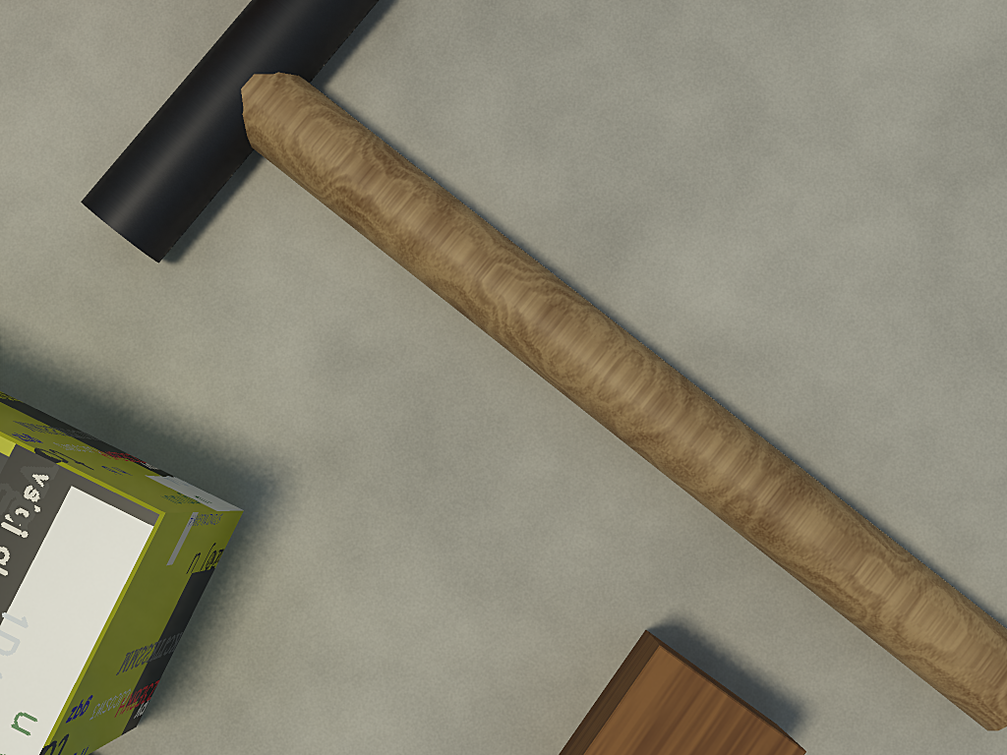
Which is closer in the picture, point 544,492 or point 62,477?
point 62,477

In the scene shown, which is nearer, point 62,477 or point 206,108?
point 62,477

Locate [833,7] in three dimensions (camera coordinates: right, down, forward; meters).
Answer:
(0.099, -0.111, 0.353)

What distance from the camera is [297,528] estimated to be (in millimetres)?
341

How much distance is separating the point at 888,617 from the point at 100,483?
20.1 centimetres

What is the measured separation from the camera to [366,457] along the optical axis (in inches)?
13.47

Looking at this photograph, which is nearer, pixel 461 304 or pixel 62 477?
pixel 62 477

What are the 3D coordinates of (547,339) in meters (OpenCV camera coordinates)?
(0.012, -0.010, 0.320)

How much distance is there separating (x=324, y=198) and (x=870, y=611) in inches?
7.34

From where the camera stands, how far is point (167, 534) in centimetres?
27.7

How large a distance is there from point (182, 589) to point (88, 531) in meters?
0.052

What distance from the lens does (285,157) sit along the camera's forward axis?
0.331m

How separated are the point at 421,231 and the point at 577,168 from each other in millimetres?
56

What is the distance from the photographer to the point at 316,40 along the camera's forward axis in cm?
33.4

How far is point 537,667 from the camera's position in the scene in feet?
1.099

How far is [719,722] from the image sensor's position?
29.6 cm

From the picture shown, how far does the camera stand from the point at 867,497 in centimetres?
33.8

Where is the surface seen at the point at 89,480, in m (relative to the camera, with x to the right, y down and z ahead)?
(-0.094, 0.023, 0.268)

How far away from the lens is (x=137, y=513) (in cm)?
26.7

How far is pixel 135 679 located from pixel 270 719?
44 mm

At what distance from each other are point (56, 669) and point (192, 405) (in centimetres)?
10.0
